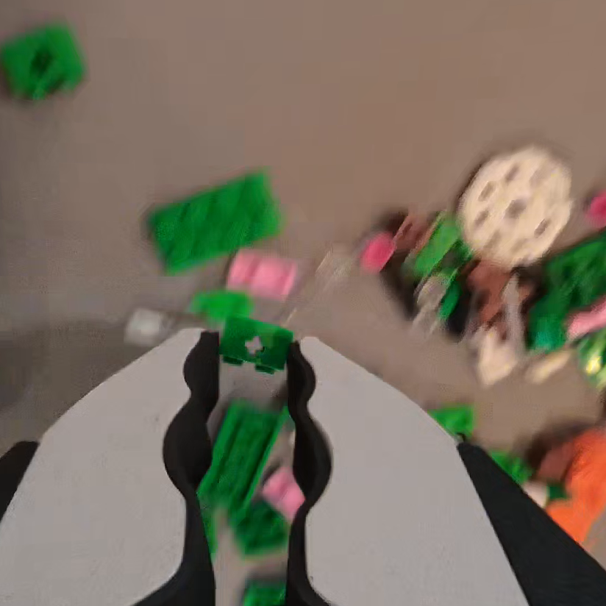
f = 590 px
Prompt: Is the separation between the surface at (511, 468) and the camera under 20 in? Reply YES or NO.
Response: YES

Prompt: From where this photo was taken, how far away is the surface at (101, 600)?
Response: ~2.5 in

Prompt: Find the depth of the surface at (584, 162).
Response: ~6.6 in

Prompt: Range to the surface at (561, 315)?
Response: ~6.5 in

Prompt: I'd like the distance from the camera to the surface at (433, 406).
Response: ~7.0 in

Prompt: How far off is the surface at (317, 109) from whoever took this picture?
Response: ~6.2 in

